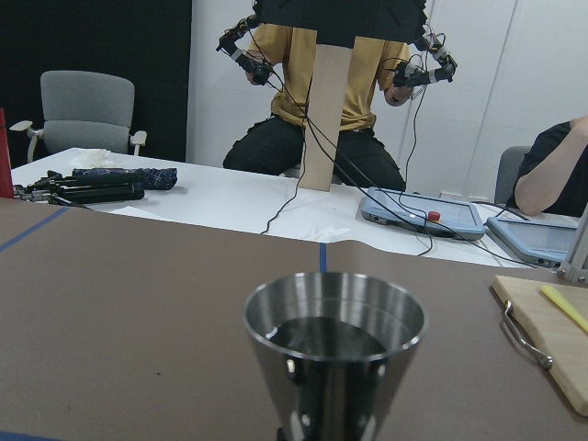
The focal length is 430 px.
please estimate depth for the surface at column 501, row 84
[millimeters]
2346 mm

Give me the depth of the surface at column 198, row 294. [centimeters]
49.1 cm

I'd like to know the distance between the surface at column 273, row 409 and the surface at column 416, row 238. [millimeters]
729 mm

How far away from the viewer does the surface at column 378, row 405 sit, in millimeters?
109 mm

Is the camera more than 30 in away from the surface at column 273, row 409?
nope

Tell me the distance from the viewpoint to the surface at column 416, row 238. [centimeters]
100.1 cm

